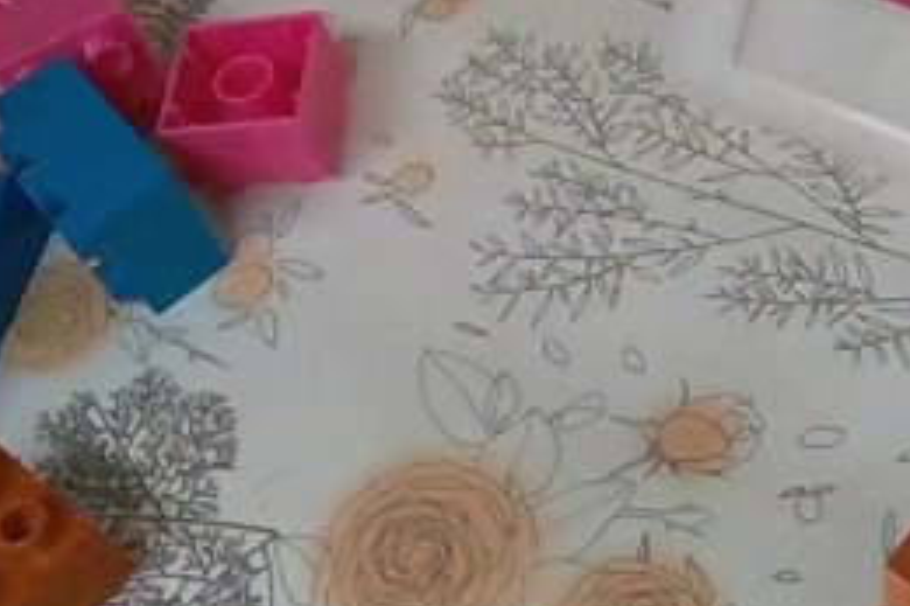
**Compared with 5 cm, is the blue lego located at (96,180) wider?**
no

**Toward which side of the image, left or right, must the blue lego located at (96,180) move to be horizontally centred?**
right

